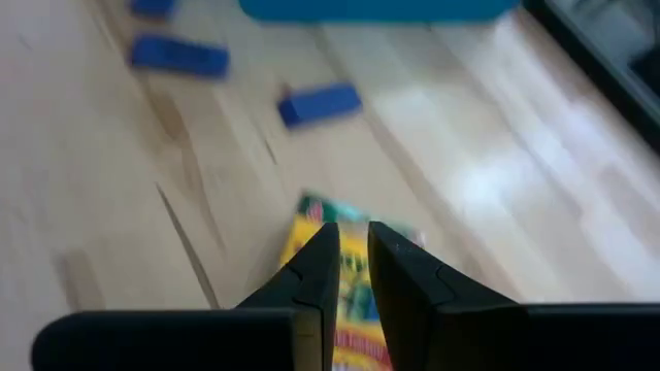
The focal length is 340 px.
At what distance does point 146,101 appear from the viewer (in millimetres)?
167

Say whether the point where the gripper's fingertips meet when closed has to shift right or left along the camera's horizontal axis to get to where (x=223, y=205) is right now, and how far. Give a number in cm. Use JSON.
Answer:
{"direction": "left", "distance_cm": 5.9}

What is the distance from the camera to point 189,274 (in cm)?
13.9

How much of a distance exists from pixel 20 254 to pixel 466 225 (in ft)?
0.680

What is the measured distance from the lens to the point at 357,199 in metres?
0.179

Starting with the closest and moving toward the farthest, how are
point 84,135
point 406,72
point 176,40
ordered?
point 84,135 < point 176,40 < point 406,72

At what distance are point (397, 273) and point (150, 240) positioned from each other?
110 millimetres

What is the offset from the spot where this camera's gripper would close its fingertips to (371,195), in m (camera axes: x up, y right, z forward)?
(0.013, 0.013, 0.074)

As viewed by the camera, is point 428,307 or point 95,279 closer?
point 428,307

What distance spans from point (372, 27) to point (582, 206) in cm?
19.4

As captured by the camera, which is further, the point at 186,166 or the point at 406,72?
the point at 406,72

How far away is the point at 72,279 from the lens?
0.126 meters

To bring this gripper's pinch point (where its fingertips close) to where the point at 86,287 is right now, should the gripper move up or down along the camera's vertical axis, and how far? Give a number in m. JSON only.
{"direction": "down", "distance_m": 0.021}

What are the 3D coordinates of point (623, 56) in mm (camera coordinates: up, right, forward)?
(122, 280, 315)

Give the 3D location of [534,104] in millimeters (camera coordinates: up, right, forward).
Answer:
(63, 164, 264)

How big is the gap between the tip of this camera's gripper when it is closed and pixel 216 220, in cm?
7.5

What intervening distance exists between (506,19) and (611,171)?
16.1 centimetres

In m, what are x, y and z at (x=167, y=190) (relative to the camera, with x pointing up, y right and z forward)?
(-0.003, -0.072, 0.152)

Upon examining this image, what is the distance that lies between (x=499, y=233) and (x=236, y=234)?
150 millimetres

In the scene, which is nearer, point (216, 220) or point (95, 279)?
point (95, 279)

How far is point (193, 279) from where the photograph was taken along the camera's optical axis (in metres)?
0.139

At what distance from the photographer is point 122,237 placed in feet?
0.452

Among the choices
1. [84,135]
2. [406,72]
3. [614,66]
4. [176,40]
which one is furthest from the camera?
[614,66]

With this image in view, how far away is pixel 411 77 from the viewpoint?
0.234m

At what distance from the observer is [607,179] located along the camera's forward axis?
9.88 inches

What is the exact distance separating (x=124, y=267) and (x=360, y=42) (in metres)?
0.196

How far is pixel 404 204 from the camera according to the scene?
7.36 inches
